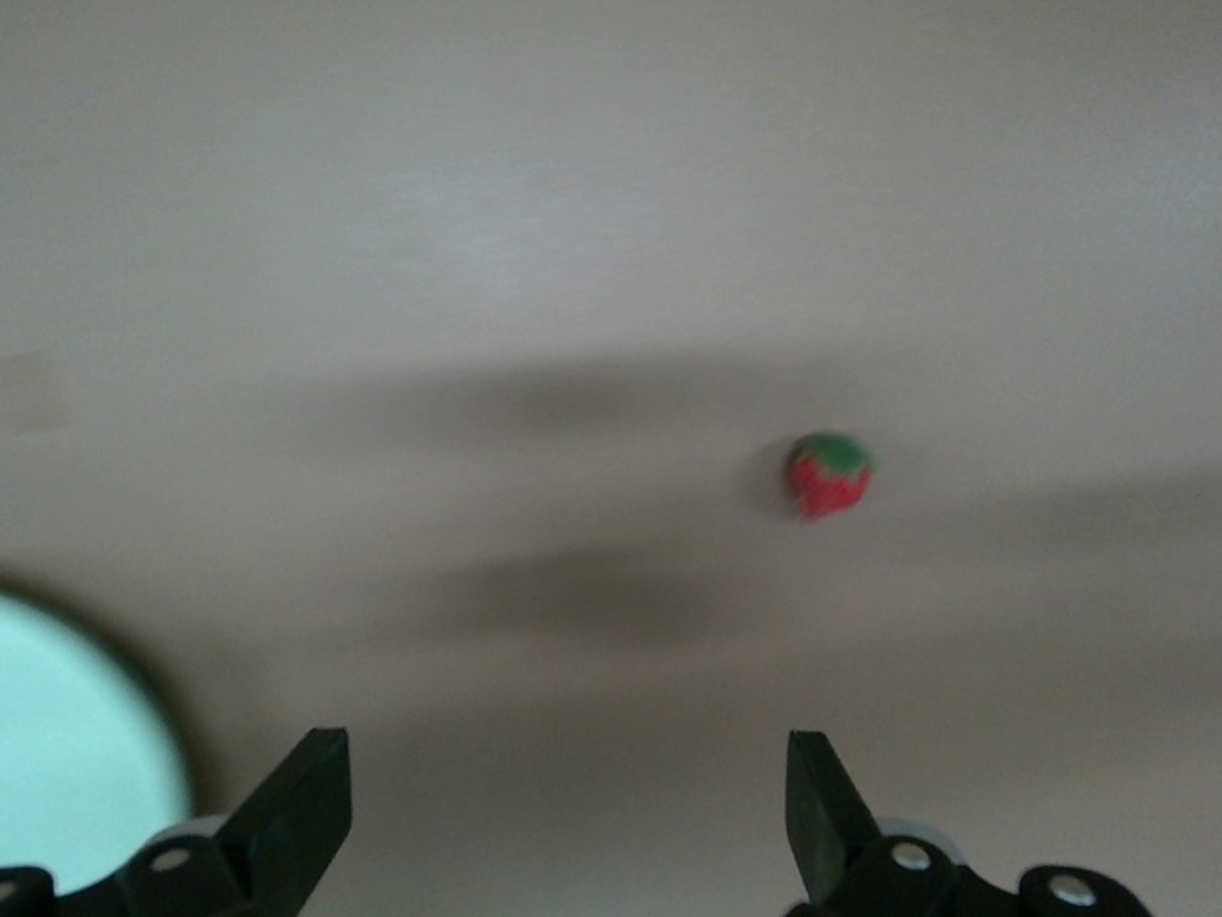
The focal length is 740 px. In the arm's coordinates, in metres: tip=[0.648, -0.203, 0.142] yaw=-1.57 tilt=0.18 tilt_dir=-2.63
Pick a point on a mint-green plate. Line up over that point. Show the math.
Mint-green plate: at (77, 734)
Where the gripper would land: (560, 531)
Gap right in the image ≈ -0.201 m
Gap up in the image ≈ -0.076 m
Image right, in the arm's axes = (cos(yaw), sin(yaw)) = (cos(-1.57), sin(-1.57)) = (0.001, -1.000)
Image up, in the arm's axes = (-sin(yaw), cos(yaw)) = (1.000, 0.001)
Move = gap right · image right + gap up · image up = -0.201 · (0.001, -1.000) + (-0.076) · (1.000, 0.001) = (-0.076, 0.201) m
New position = tip + move = (0.648, -0.203) + (-0.076, 0.201) = (0.572, -0.002) m
Distance to move = √((-0.076)² + 0.201²) = 0.215 m
Lined up to begin with (within 0.02 m)? 0.215 ≥ 0.02, so no
